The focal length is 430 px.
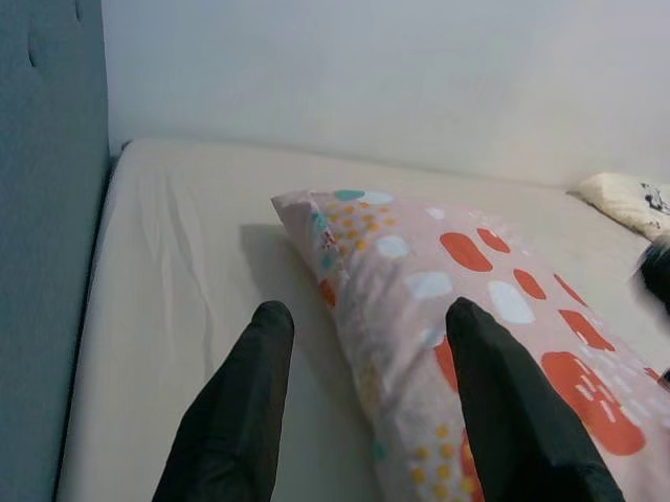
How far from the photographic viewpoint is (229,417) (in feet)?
0.218

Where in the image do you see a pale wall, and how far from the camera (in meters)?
(366, 73), 0.836 meters

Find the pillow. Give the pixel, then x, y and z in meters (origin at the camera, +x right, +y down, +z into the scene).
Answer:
(450, 272), at (0.113, 0.023, 0.423)

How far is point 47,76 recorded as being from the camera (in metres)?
0.330

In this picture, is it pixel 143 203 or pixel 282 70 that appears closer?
pixel 143 203

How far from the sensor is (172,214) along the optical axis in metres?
0.620

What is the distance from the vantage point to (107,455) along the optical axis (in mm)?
355

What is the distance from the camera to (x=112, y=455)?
356mm

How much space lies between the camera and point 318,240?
19.20 inches

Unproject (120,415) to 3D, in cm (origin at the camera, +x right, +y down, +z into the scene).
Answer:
(-19.5, 15.1, 38.2)

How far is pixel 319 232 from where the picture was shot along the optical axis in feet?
1.597

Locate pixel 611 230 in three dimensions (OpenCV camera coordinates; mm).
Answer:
(660, -45, 1015)

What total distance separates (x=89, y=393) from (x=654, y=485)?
45.1cm

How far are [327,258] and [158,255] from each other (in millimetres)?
231

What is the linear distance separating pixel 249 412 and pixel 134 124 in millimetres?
819

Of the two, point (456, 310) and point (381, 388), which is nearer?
point (456, 310)

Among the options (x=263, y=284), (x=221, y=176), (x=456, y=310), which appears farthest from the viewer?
(x=221, y=176)

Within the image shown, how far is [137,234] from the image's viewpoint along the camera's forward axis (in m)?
0.564

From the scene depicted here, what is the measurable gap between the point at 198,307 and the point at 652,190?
4.226 ft
